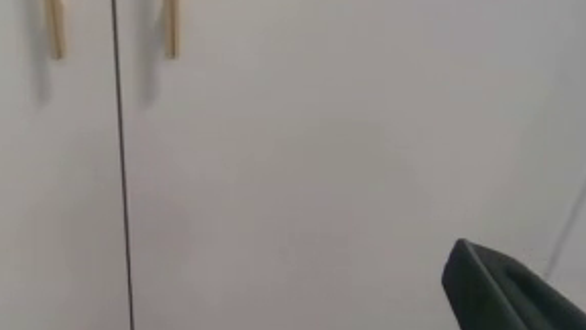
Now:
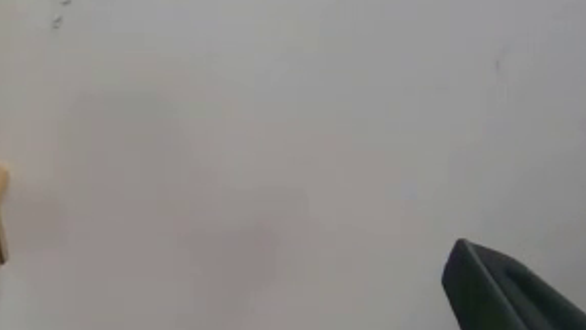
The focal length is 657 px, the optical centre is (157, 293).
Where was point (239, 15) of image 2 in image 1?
out of view
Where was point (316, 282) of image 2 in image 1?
[350, 61]
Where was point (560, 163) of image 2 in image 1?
out of view
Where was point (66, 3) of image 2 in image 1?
out of view
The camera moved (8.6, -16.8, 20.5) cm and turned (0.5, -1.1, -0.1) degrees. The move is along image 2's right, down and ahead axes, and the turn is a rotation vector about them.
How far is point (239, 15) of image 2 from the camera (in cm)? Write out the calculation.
Same point in image 1: out of view, so can't triangulate
Estimated depth ≈ 21.8 cm
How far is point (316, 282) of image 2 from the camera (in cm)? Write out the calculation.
Same point in image 1: (350, 61)
Lens distortion: small
Corrected for the turn = (350, 61) rotated by (-0.5, 1.1, 0.1) degrees = (364, 66)
Shift in y = 66 − 282 = -216 px
Pixels from centre = 66 − 293 = -227 px
Depth = (focal length × move down − pixels from centre × move ahead) ÷ shift = (657 × (-16.8) − (-227) × 20.5) ÷ (-216) = (-11037.6 − (-4653.5)) ÷ (-216) = -6384.1 ÷ (-216) = 29.6 cm
